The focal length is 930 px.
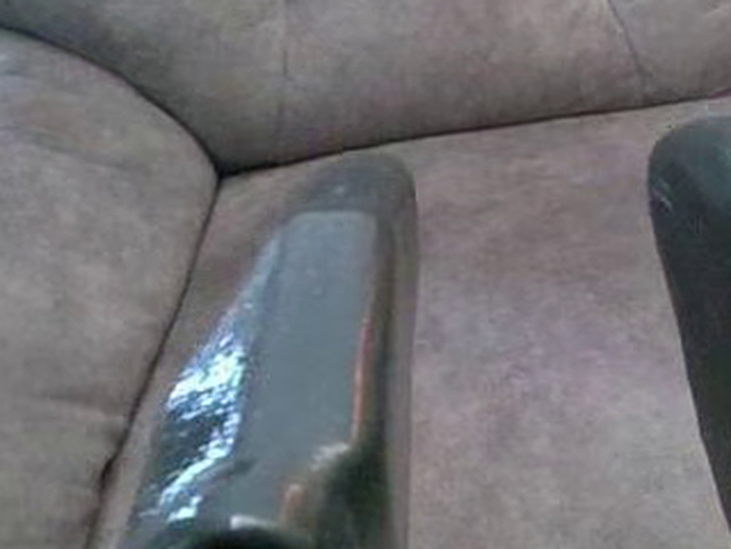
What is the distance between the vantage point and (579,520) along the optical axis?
16.43 inches

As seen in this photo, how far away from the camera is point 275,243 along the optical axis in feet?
0.238

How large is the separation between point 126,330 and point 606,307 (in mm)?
276

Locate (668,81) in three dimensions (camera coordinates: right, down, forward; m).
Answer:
(0.234, -0.151, 0.693)

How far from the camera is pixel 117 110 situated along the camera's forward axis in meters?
0.672

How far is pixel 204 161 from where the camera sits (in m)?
0.721

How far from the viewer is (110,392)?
20.30 inches

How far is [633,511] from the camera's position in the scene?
1.365 feet

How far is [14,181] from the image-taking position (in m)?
0.568

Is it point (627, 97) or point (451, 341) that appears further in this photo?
point (627, 97)

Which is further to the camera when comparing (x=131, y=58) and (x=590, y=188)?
(x=131, y=58)

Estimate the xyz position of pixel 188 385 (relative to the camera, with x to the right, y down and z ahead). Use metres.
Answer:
(-0.012, 0.007, 0.064)

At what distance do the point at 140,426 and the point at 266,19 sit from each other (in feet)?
1.038

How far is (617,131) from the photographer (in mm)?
672

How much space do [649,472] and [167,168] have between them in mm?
408

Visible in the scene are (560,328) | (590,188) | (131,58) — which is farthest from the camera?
(131,58)

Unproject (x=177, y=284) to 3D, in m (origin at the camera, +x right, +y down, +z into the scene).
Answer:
(-0.124, 0.005, 0.615)

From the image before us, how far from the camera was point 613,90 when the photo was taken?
0.693 m

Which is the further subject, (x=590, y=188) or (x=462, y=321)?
(x=590, y=188)

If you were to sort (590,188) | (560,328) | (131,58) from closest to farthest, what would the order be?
(560,328), (590,188), (131,58)

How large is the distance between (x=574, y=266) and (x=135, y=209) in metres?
0.290

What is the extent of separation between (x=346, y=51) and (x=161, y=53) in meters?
0.137

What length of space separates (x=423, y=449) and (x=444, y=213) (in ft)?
0.650
